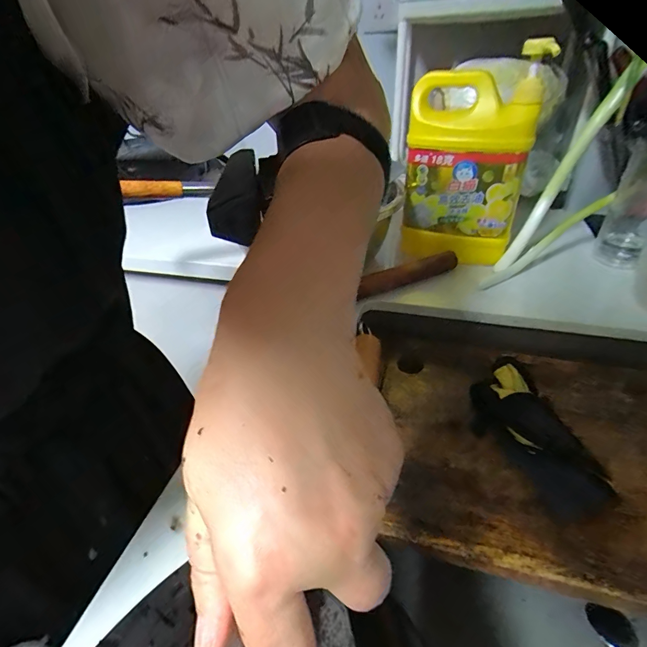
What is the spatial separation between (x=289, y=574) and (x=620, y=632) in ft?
1.470

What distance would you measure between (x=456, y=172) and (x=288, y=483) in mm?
457

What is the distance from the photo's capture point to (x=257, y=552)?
11.1cm

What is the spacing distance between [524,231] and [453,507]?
0.368 m

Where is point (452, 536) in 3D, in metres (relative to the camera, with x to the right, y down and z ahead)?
(0.100, 0.165, 0.295)

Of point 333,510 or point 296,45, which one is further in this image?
point 296,45

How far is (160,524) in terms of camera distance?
10.11 inches

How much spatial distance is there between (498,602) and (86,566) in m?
0.371

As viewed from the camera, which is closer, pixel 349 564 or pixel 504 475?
pixel 349 564

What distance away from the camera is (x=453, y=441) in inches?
14.20

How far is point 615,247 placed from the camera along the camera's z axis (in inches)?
21.20

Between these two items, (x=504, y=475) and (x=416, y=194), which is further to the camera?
(x=416, y=194)

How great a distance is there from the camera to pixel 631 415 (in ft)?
1.242

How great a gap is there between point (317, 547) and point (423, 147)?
1.547 feet

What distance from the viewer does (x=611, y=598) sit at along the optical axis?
26.3cm

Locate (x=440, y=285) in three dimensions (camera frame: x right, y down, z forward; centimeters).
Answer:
(15.7, -5.2, 51.3)

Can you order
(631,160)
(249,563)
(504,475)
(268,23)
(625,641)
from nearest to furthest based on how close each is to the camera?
1. (249,563)
2. (268,23)
3. (504,475)
4. (625,641)
5. (631,160)

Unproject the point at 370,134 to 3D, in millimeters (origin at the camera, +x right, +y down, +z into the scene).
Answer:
(25, -101, 205)

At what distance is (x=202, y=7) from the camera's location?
156mm

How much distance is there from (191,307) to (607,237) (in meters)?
0.632

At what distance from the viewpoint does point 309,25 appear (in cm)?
17.5

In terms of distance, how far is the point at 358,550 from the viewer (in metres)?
0.120

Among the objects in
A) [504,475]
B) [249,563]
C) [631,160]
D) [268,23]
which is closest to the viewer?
[249,563]
